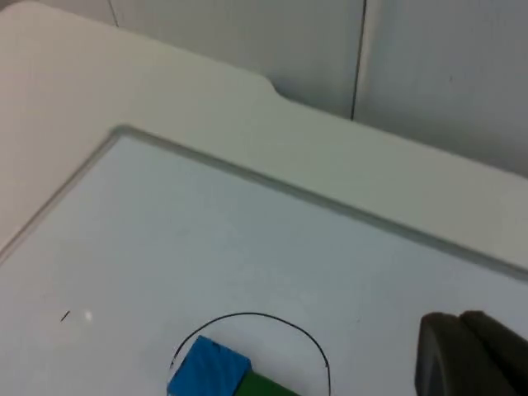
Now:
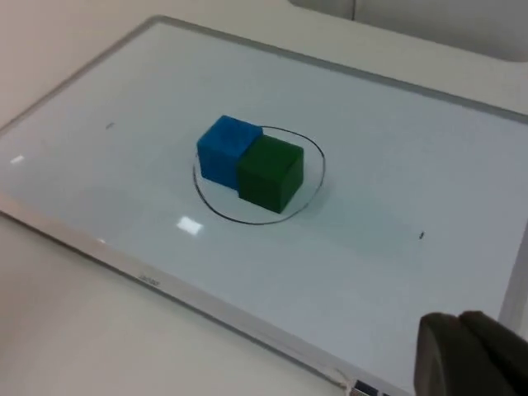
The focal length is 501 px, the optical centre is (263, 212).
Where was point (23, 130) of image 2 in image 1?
out of view
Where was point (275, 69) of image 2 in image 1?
[263, 213]
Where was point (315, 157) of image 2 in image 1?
[316, 363]
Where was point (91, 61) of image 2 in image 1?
[43, 206]
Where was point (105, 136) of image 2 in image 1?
[58, 333]
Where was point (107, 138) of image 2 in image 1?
[61, 336]
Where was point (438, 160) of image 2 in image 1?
hidden
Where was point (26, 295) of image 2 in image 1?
out of view
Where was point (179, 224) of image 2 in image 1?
out of view
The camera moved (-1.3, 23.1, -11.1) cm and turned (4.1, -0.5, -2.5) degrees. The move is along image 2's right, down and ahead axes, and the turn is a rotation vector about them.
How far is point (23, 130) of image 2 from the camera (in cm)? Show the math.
In image 1: out of view, so can't triangulate
Estimated depth ~ 60.4 cm
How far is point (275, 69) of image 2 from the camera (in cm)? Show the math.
In image 1: (263, 213)
Lens distortion: small
With the camera's turn undone = (263, 213) rotated by (-4.1, 0.5, 2.5) degrees = (267, 249)
Shift in y = 249 - 69 = 180 px
Pixels from centre = 249 - 212 = 37 px
Depth = (focal length * move down - pixels from centre * move ahead) / shift = (501 * 23.1 - 37 * (-11.1)) / 180 = (11573.1 - (-410.7)) / 180 = 11983.8 / 180 = 66.6 cm
